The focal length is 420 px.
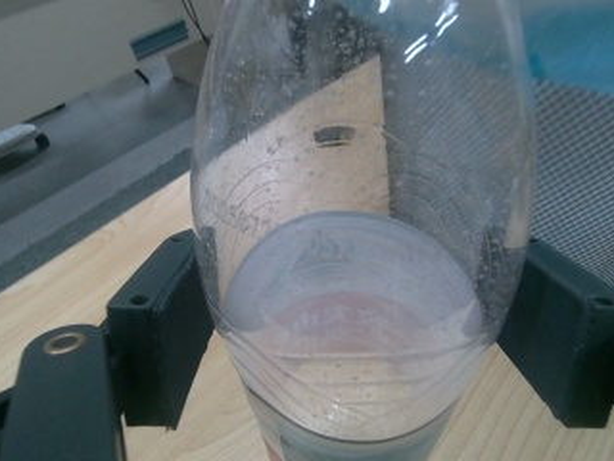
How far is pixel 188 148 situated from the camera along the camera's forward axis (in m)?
1.596

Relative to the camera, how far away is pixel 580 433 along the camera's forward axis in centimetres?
23.6

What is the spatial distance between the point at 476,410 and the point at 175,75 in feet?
6.991

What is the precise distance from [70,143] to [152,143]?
1.260 ft

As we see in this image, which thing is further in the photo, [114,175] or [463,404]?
[114,175]

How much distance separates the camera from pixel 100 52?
1285mm

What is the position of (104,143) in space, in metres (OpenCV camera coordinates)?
(-0.832, -0.359, 1.698)

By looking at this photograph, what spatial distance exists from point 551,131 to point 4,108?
143.0 centimetres

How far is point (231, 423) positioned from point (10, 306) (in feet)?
0.766

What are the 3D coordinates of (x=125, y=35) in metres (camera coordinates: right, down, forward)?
(-0.575, -0.618, 1.308)

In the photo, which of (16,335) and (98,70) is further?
(98,70)

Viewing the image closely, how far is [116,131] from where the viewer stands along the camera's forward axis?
175.2 cm

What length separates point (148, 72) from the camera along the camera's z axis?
83.86 inches

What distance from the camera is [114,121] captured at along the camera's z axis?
1.806m

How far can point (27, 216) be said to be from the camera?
1.429 meters

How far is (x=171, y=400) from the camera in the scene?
0.242 feet

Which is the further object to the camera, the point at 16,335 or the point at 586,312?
the point at 16,335

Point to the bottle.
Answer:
(357,193)
